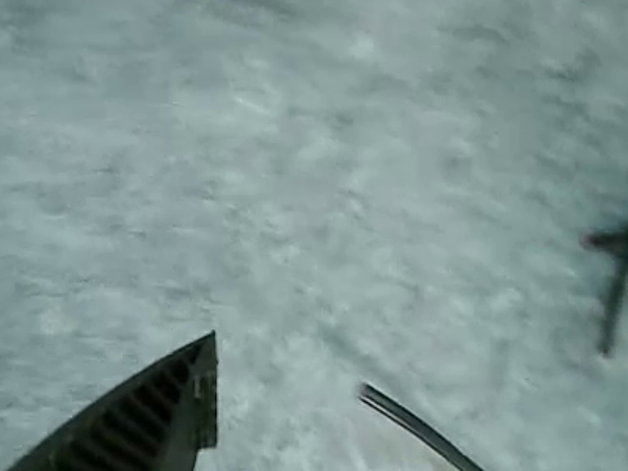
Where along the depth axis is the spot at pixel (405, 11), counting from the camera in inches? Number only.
8.5

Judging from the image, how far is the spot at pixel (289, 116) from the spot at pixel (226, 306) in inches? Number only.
2.5

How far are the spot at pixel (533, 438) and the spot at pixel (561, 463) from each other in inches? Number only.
0.5

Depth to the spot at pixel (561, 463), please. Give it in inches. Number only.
9.1

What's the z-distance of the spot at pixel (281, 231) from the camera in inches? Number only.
8.7

